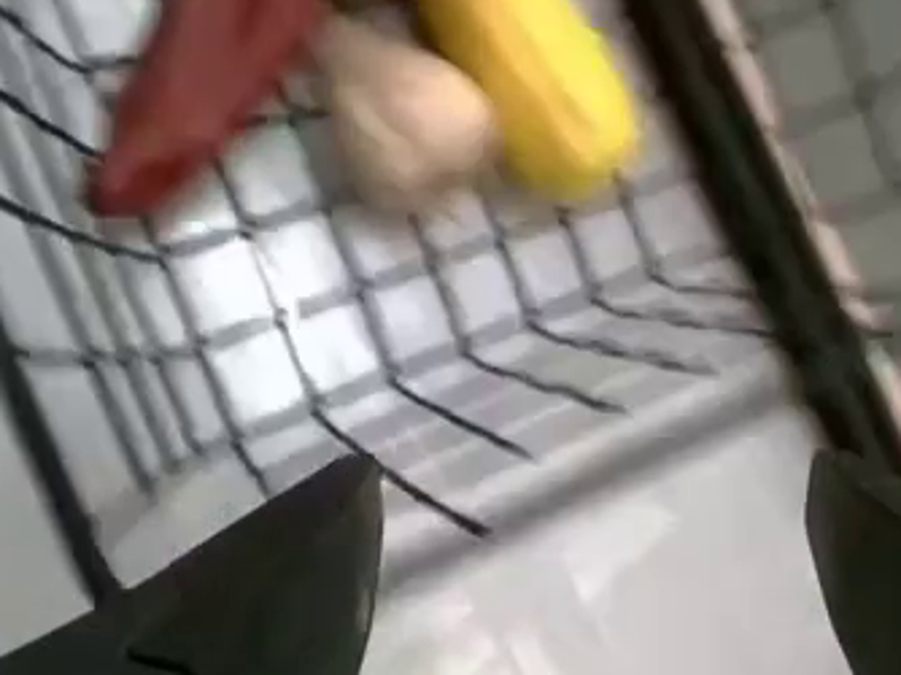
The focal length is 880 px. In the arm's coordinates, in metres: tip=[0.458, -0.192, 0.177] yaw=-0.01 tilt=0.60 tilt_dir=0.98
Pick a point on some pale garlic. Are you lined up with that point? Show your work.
Pale garlic: pixel (403, 109)
Where the gripper would land, going straight down: (343, 475)
Error right in the image ≈ 0.008 m
Error up in the image ≈ 0.107 m
Image right, in the arm's axes = (cos(yaw), sin(yaw)) = (cos(-0.01), sin(-0.01)) = (1.000, -0.010)
Image up, in the arm's axes = (-sin(yaw), cos(yaw)) = (0.010, 1.000)
Move = error right × image right + error up × image up = 0.008 × (1.000, -0.010) + 0.107 × (0.010, 1.000) = (0.009, 0.107) m
New position = tip + move = (0.458, -0.192) + (0.009, 0.107) = (0.467, -0.085) m
Distance to move = √(0.009² + 0.107²) = 0.107 m
Lined up (within 0.02 m)? 0.107 ≥ 0.02, so no
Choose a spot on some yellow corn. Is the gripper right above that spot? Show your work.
Yellow corn: pixel (519, 31)
Where the gripper would land, going straight down: (343, 475)
Error right in the image ≈ 0.042 m
Error up in the image ≈ 0.135 m
Image right, in the arm's axes = (cos(yaw), sin(yaw)) = (cos(-0.01), sin(-0.01)) = (1.000, -0.010)
Image up, in the arm's axes = (-sin(yaw), cos(yaw)) = (0.010, 1.000)
Move = error right × image right + error up × image up = 0.042 × (1.000, -0.010) + 0.135 × (0.010, 1.000) = (0.043, 0.135) m
New position = tip + move = (0.458, -0.192) + (0.043, 0.135) = (0.501, -0.057) m
Distance to move = √(0.043² + 0.135²) = 0.142 m
Lined up (within 0.02 m)? 0.142 ≥ 0.02, so no
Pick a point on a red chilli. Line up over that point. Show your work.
Red chilli: pixel (203, 52)
Where the gripper would land, going straight down: (343, 475)
Error right in the image ≈ -0.048 m
Error up in the image ≈ 0.116 m
Image right, in the arm's axes = (cos(yaw), sin(yaw)) = (cos(-0.01), sin(-0.01)) = (1.000, -0.010)
Image up, in the arm's axes = (-sin(yaw), cos(yaw)) = (0.010, 1.000)
Move = error right × image right + error up × image up = -0.048 × (1.000, -0.010) + 0.116 × (0.010, 1.000) = (-0.047, 0.116) m
New position = tip + move = (0.458, -0.192) + (-0.047, 0.116) = (0.411, -0.076) m
Distance to move = √((-0.047)² + 0.116²) = 0.125 m
Lined up before the move (within 0.02 m)? 0.125 ≥ 0.02, so no
